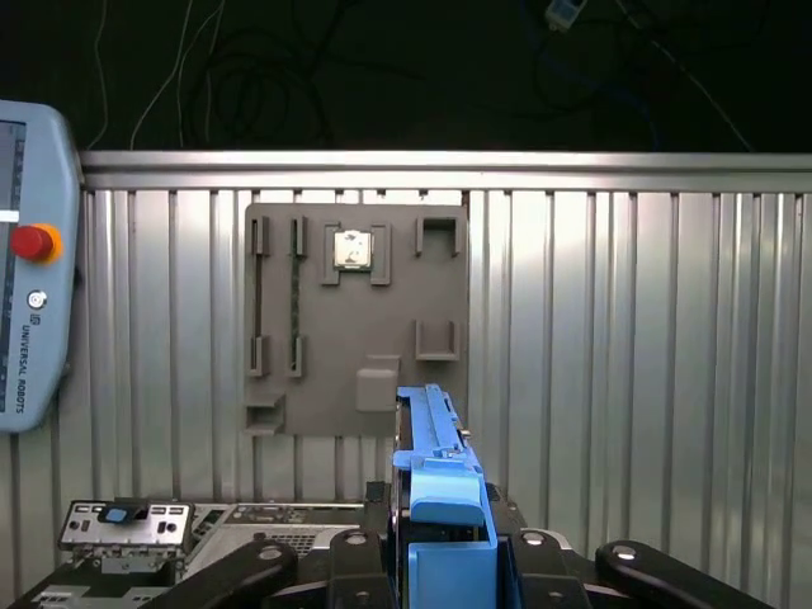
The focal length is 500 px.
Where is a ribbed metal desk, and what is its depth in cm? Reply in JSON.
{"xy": [636, 381], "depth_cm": 48.1}
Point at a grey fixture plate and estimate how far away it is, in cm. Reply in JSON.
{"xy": [355, 317], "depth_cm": 47.0}
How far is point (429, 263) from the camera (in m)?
0.469
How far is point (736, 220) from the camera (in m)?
0.477
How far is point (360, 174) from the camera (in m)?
0.477
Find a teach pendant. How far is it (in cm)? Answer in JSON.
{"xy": [32, 278], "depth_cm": 44.2}
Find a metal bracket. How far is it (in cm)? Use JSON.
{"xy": [127, 520], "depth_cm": 34.7}
